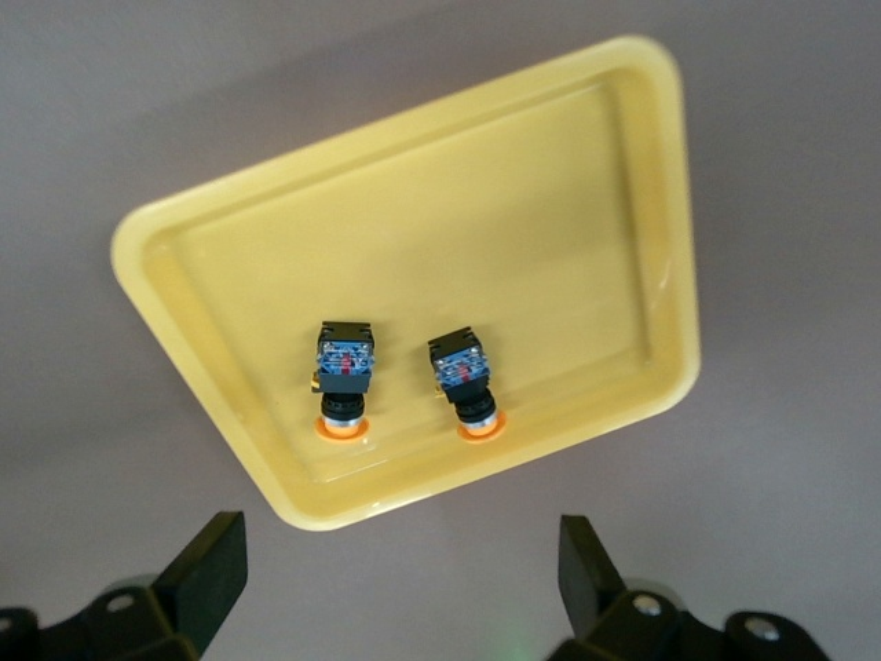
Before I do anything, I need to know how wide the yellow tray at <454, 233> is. 33.5cm
